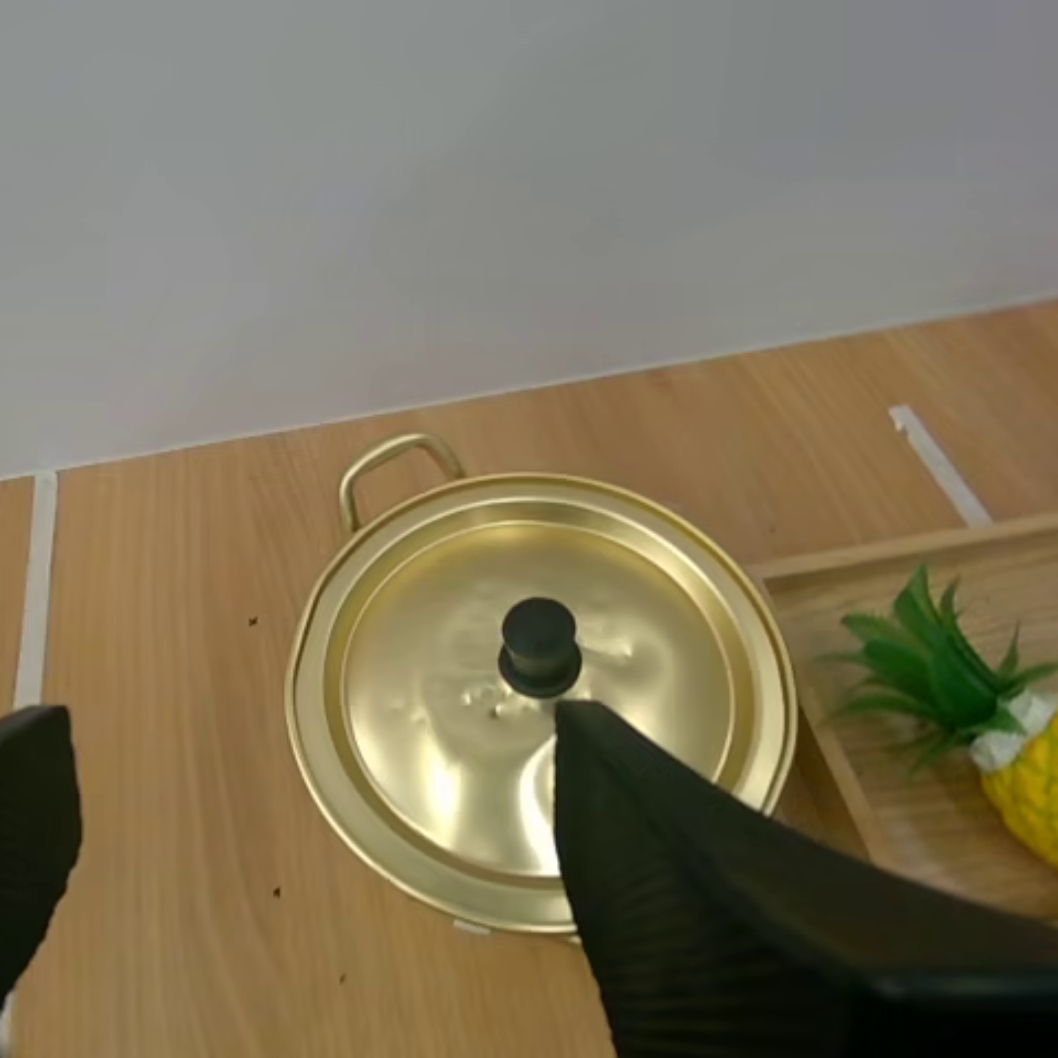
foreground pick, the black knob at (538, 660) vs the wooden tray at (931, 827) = black knob
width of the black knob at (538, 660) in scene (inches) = 1.0
